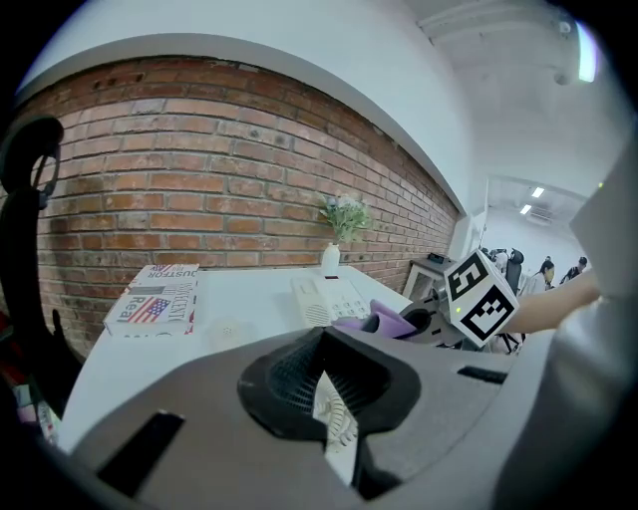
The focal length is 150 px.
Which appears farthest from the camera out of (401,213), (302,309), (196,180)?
(401,213)

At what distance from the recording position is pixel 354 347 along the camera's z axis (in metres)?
0.08

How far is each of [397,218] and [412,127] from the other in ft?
1.71

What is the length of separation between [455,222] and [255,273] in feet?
8.25

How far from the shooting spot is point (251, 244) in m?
0.48

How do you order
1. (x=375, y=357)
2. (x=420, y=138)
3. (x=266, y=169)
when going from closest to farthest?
(x=375, y=357) → (x=266, y=169) → (x=420, y=138)

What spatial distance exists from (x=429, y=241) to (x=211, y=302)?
1.65 m

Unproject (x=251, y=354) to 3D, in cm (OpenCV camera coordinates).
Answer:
(-3.7, 5.4, 6.8)

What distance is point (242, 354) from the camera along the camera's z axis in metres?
0.07

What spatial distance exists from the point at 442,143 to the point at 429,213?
58.2cm

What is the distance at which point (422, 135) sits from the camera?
22.87 inches

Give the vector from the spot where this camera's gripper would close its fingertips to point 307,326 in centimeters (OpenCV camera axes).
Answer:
(-3.0, 7.2, 13.6)

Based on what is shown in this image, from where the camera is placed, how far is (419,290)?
1.51 meters

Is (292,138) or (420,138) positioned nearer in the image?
(292,138)

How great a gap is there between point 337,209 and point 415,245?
0.93 m

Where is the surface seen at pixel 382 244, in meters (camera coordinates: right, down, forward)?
(0.371, -0.058, 0.862)

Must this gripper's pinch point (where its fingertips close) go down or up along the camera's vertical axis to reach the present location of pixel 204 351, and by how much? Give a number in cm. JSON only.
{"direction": "down", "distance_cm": 10.4}

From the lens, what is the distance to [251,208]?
45.0 cm

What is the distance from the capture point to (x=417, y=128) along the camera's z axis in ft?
1.79

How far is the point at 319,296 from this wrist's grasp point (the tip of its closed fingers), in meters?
0.21

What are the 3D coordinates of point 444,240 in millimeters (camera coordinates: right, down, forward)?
(1549, -170, 1573)

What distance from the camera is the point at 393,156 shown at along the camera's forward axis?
0.70m

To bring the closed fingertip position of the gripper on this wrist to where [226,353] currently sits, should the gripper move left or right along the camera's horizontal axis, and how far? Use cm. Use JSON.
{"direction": "left", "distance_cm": 6.0}

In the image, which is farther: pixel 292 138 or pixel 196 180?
pixel 292 138

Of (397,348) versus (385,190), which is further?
(385,190)

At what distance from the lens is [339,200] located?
1.685ft

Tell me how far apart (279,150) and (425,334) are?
23.28 inches
